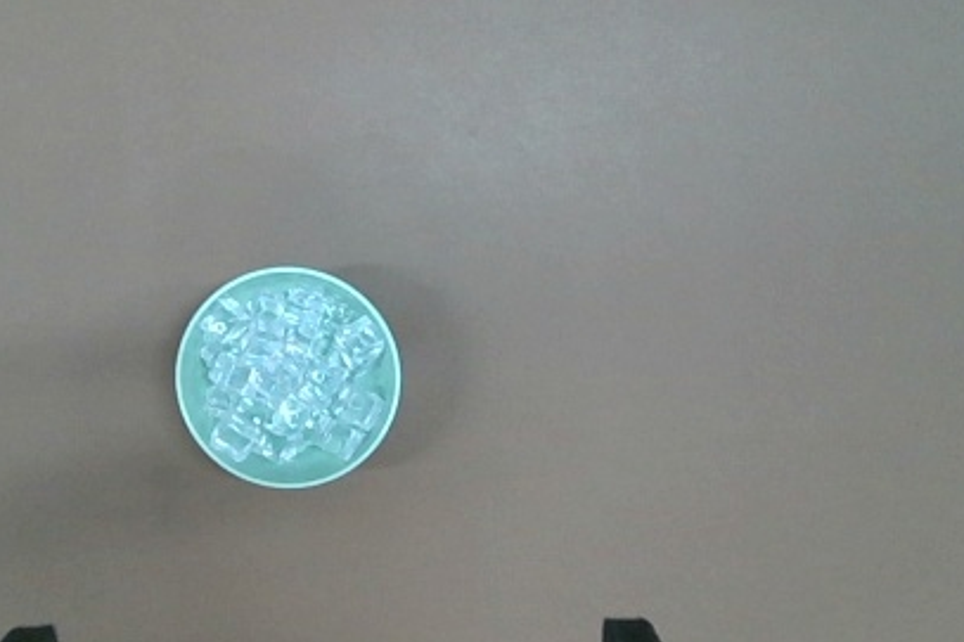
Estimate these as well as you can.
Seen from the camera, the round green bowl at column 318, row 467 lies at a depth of 0.562 meters.
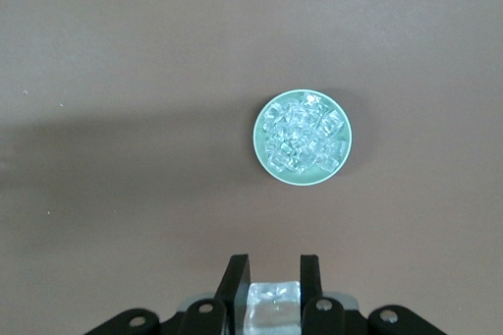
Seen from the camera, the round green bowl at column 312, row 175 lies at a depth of 0.540 meters.
